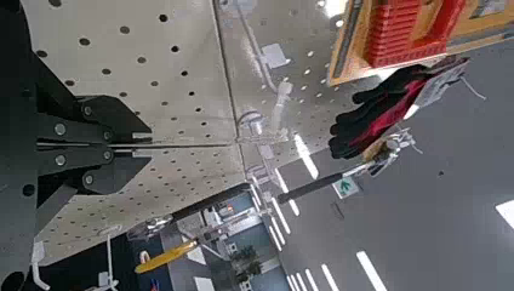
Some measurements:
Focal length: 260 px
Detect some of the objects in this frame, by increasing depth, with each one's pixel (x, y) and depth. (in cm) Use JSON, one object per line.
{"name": "black and red glove", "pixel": [387, 104], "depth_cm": 34.1}
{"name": "green exit sign", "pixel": [346, 187], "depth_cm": 285.3}

